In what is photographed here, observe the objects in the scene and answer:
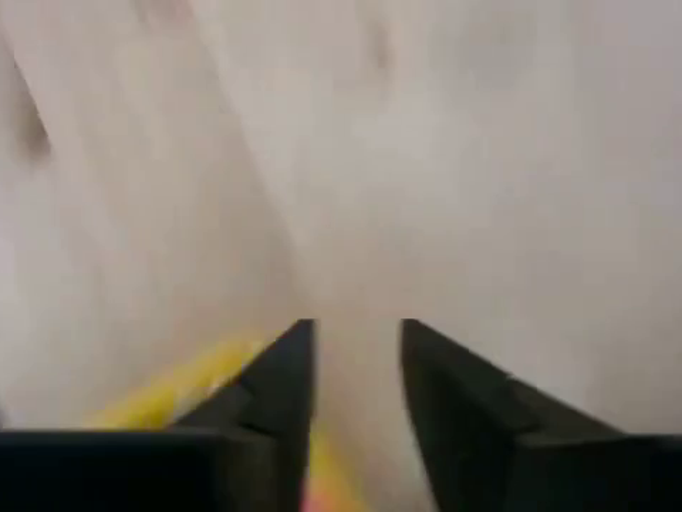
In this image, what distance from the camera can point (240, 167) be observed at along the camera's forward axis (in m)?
0.21

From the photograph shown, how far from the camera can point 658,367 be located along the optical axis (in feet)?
0.65

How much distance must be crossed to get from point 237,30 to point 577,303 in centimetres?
19.0

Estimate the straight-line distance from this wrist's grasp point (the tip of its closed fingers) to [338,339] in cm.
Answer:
10.4

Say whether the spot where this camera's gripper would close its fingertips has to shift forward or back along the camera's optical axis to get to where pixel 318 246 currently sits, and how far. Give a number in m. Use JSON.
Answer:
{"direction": "forward", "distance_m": 0.100}

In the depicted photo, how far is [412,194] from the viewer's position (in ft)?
0.67

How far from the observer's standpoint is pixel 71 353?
8.99 inches

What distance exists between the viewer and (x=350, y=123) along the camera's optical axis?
0.20m

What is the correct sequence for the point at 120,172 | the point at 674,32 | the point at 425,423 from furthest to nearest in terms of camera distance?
1. the point at 120,172
2. the point at 674,32
3. the point at 425,423

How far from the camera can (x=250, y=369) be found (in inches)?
3.03

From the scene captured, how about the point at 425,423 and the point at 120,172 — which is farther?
the point at 120,172

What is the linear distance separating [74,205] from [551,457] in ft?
0.77

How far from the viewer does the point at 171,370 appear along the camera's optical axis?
0.734ft

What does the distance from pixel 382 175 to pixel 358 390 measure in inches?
3.87

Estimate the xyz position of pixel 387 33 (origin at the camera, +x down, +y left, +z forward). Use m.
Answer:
(-0.095, -0.019, 0.198)

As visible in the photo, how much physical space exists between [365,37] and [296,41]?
0.100ft

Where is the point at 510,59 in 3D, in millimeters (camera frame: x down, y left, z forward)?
(-81, -69, 193)

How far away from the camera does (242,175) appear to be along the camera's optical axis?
0.689 ft

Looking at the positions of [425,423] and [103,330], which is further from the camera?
[103,330]

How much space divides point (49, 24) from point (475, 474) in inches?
10.26

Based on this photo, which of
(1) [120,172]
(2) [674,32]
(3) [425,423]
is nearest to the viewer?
(3) [425,423]

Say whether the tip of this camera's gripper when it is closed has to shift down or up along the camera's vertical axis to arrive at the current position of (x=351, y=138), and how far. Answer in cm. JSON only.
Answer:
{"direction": "up", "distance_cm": 7.1}

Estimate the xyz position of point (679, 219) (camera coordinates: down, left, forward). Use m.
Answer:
(-0.015, -0.136, 0.192)

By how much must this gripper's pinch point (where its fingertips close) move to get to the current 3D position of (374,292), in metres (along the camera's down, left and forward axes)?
(-0.003, -0.011, 0.099)

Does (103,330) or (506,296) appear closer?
(506,296)

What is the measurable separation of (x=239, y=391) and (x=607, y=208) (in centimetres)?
18.2

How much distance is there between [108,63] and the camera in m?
0.21
